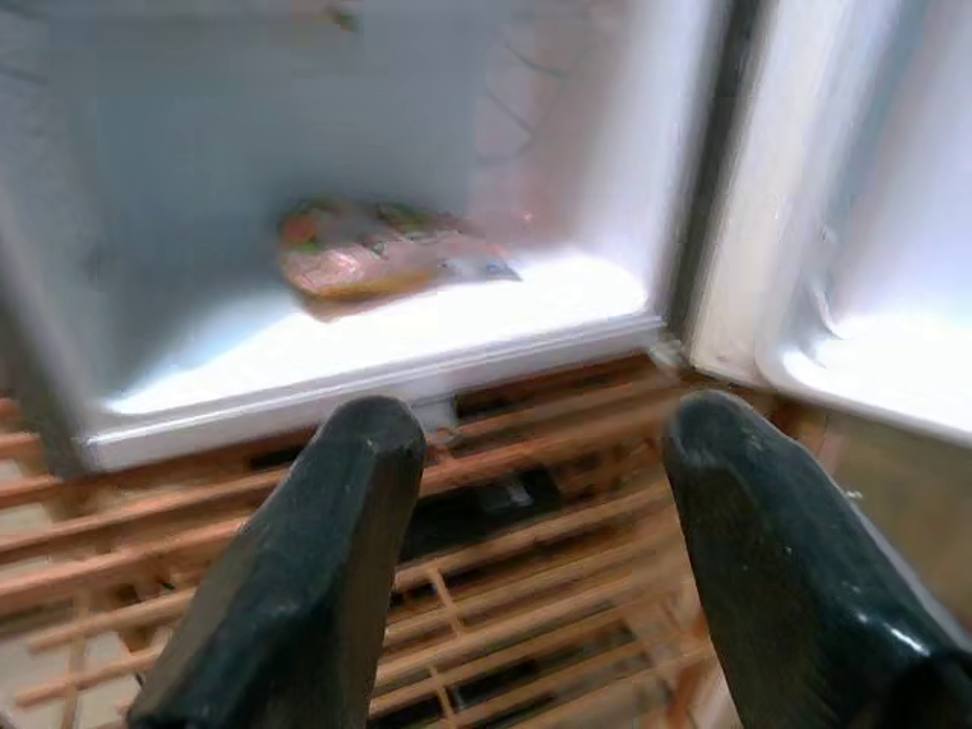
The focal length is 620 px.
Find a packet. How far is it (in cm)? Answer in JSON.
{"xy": [386, 249], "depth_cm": 45.4}
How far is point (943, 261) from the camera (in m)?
0.321
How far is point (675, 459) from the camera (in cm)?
9.3
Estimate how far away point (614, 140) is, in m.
0.465
